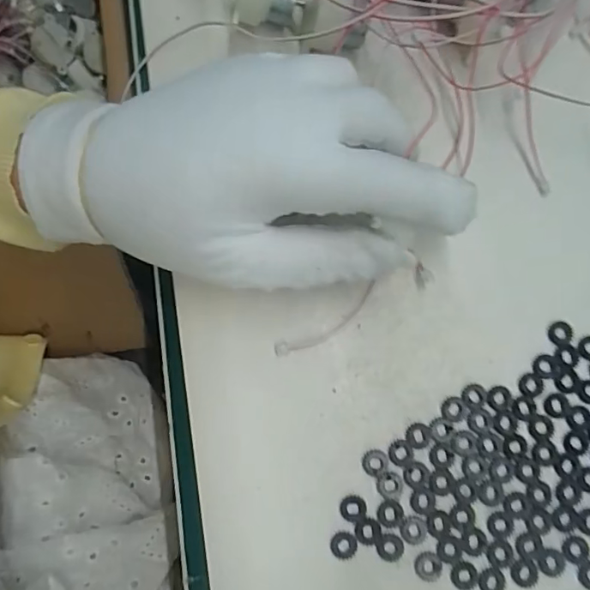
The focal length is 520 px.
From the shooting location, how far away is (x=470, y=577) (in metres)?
0.205

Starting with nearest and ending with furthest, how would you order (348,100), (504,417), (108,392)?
(348,100)
(504,417)
(108,392)

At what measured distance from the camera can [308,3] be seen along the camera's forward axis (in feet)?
0.766

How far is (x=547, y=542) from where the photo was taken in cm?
20.8

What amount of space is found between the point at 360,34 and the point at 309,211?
0.099m

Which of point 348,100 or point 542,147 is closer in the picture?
point 348,100

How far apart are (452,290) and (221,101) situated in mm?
123

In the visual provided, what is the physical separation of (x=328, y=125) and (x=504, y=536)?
17.4 centimetres

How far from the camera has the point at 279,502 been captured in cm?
21.1

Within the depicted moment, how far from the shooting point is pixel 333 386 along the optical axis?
0.218 metres

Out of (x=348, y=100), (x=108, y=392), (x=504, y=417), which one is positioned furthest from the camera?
(x=108, y=392)

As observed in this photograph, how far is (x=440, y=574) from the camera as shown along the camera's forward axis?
0.204 metres

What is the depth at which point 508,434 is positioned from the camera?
0.706ft

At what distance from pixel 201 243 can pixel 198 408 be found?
0.073m

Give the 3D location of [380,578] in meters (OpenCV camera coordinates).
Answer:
(0.034, 0.112, 0.206)

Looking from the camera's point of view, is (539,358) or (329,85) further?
(539,358)

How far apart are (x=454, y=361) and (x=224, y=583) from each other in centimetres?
13.0

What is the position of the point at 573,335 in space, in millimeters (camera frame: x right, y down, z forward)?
(119, 17, 222)

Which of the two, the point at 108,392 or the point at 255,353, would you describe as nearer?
the point at 255,353

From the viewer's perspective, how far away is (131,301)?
0.362 metres

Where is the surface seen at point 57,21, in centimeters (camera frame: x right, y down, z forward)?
(-19.3, -22.3, 42.4)

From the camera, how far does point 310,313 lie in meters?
0.224

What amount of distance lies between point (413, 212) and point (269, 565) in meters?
0.149
